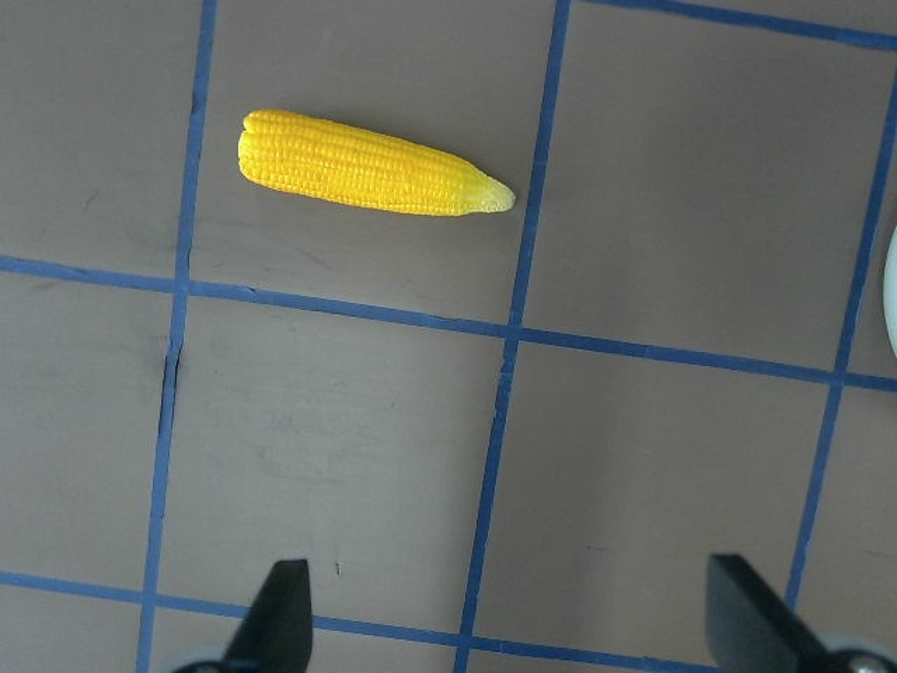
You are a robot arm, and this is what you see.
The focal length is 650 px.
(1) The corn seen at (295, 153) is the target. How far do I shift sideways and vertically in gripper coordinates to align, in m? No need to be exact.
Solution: Left by 0.11 m, up by 0.15 m.
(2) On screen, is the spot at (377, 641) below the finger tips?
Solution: Yes.
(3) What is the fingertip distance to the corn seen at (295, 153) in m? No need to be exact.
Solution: 0.33 m.
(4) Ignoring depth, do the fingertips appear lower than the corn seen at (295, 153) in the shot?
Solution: Yes.
